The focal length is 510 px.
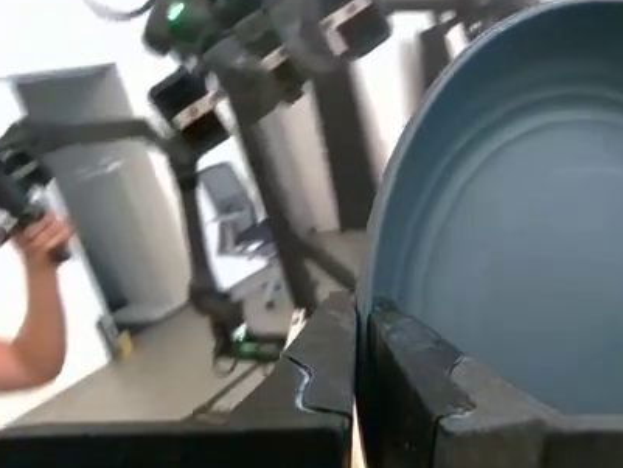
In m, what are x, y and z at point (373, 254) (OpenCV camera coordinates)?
(0.013, 0.004, 0.105)

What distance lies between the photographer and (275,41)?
355mm

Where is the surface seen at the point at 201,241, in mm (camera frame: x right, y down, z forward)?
(-206, 14, 954)

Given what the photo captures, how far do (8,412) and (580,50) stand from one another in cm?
337.6

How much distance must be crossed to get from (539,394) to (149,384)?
3.053 metres

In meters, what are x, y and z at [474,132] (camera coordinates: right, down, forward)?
(0.044, -0.027, 0.135)

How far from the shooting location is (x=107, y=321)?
11.403 feet

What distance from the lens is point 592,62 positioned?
14.2cm

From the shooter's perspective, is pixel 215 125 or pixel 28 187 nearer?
pixel 215 125

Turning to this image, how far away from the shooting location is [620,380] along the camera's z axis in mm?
135

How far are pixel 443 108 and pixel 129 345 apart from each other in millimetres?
3726

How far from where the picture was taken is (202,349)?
3218mm

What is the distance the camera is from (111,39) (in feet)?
12.348

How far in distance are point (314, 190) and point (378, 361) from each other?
16.104ft

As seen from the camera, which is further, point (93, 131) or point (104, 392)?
point (104, 392)

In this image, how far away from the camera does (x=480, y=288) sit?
13.1cm

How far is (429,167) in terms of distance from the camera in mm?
128

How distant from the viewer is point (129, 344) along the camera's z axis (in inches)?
138.83

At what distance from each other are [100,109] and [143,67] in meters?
0.489

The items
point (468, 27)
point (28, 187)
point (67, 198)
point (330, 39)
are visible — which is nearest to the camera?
point (330, 39)

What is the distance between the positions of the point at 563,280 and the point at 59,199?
3.882m

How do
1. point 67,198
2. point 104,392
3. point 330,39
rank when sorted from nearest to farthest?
point 330,39 < point 104,392 < point 67,198
